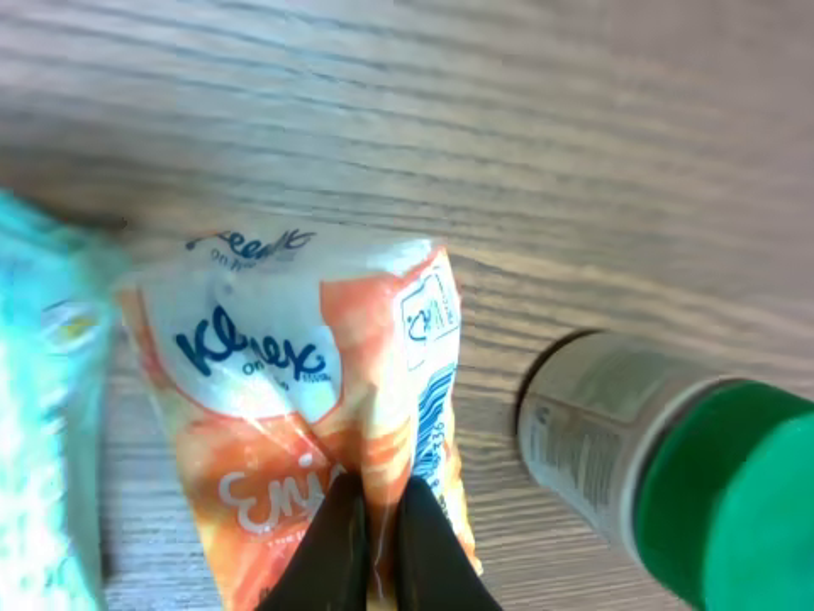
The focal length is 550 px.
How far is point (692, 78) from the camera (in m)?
0.207
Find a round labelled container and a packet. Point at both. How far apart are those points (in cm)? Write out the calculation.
Round labelled container: at (708, 467), depth ≈ 13.8 cm
Packet: at (294, 316), depth ≈ 8.6 cm
Difference across the image ≈ 10.3 cm
Depth difference = 13.8 − 8.6 = 5.2 cm
Straight-line distance = √(difference across the image² + depth difference²) = √(10.3² + 5.2²) = 11.5 cm
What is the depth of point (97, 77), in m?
0.139
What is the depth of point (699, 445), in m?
0.142
